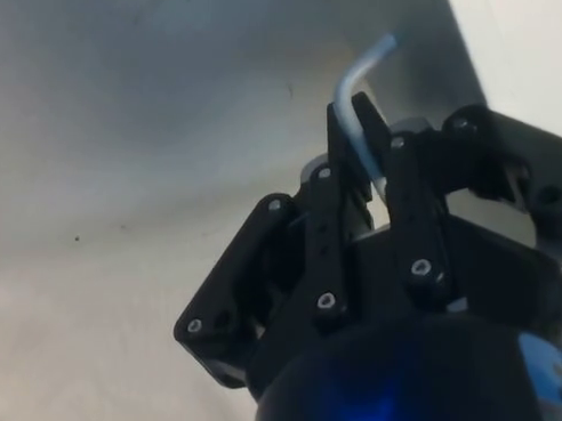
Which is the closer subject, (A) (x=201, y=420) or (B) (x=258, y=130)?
(B) (x=258, y=130)

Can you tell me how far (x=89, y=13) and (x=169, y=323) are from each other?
0.255m

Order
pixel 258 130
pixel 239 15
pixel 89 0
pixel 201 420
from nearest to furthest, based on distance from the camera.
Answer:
pixel 89 0
pixel 239 15
pixel 258 130
pixel 201 420

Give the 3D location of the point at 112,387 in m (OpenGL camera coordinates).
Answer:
(-0.140, -0.148, -0.576)

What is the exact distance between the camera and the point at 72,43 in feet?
1.514

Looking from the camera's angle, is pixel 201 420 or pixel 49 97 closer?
pixel 49 97

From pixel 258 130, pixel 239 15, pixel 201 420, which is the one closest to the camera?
pixel 239 15

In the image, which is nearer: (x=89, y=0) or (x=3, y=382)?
(x=89, y=0)

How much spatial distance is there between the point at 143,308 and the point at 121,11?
23.2cm

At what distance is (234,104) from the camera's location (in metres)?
0.529

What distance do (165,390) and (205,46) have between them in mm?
297

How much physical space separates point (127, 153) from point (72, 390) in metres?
0.204

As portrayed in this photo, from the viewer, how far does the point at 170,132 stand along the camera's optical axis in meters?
0.515

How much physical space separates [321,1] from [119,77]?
16.4cm

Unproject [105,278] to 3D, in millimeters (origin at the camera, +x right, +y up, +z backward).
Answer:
(-136, -53, -535)

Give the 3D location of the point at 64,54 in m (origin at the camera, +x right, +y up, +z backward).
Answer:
(-0.143, 0.103, -0.462)

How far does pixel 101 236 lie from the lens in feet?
1.708

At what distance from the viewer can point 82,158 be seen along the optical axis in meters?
0.492

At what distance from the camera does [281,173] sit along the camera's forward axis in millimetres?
572

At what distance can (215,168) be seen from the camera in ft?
1.779

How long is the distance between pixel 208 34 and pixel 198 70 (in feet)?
0.085

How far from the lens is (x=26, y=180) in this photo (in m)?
0.481

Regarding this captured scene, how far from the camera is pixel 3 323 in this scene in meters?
0.512
